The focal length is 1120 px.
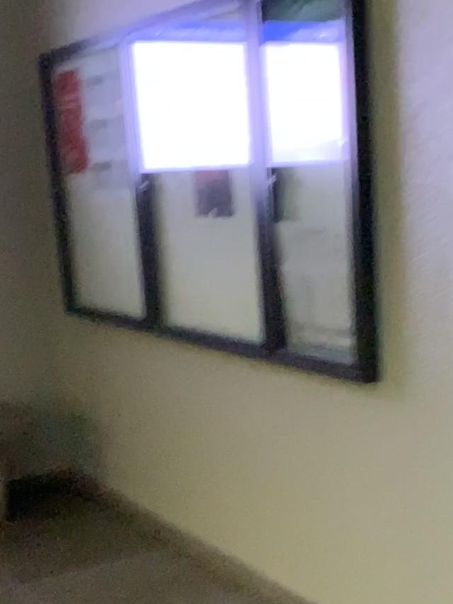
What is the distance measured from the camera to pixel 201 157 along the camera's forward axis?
3.96 meters

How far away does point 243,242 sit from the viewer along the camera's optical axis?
3.78 m

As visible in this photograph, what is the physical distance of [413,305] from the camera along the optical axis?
2974mm

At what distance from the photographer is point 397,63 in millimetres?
2924

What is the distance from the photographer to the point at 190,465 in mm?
4354

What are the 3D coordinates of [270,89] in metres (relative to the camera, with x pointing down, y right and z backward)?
(-0.64, 0.13, -3.47)

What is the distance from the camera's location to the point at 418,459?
9.90 ft

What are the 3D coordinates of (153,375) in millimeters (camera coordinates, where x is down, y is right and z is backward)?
(297, -294, -4598)

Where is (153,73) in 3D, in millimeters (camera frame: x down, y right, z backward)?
(-824, -258, -4238)

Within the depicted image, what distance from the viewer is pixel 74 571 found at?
426cm

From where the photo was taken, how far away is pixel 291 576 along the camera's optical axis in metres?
3.72

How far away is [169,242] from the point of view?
4299mm
